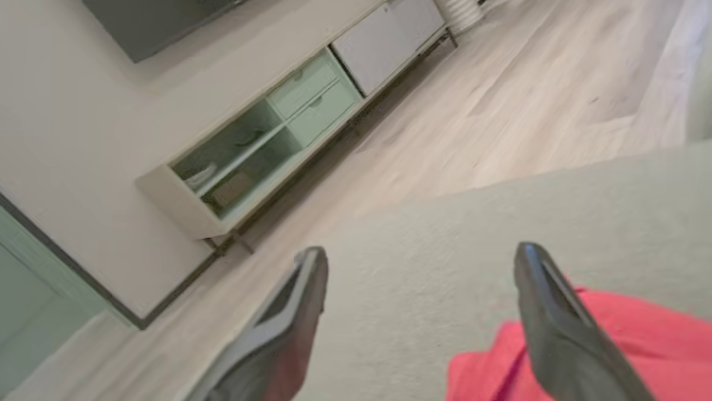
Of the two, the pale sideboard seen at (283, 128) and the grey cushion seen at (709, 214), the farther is the pale sideboard.
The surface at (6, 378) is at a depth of 7.8 feet.
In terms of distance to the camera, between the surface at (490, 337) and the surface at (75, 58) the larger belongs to the surface at (75, 58).
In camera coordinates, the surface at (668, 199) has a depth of 0.8 feet.
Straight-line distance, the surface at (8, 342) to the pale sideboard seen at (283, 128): 5.6 feet.
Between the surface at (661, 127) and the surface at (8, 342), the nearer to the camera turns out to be the surface at (661, 127).
